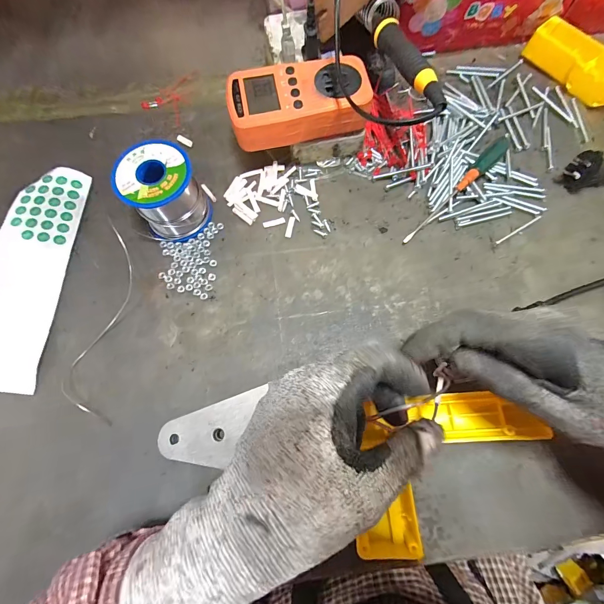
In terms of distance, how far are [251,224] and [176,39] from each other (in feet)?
0.934

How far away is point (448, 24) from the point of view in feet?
1.157

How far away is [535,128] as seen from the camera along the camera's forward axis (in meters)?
0.345

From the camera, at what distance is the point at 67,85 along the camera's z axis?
15.25 inches

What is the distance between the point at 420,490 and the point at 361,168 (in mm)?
300

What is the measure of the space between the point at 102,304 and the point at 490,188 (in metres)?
0.401

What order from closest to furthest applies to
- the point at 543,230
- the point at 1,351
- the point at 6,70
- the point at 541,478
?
the point at 541,478 < the point at 1,351 < the point at 543,230 < the point at 6,70

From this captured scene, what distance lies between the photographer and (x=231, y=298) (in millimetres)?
299

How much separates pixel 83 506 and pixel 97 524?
0.059ft

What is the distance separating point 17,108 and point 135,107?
0.141 meters

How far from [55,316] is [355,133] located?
0.331 m

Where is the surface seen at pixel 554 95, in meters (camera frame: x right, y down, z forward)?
(0.283, -0.232, 0.357)

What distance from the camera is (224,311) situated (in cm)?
29.6

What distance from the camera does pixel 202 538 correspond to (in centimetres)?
14.0

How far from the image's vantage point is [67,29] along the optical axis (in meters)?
0.417

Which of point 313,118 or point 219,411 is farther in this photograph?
point 313,118

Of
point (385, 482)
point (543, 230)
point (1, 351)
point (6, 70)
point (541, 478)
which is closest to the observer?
point (385, 482)

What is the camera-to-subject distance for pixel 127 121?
0.363 metres

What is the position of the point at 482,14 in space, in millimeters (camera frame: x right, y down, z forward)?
(196, -311, 346)

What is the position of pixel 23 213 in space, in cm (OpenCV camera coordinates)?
(-26.6, -8.5, 30.6)

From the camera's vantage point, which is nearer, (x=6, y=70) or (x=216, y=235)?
(x=216, y=235)

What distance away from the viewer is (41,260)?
0.980 ft

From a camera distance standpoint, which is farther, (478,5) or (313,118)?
(478,5)
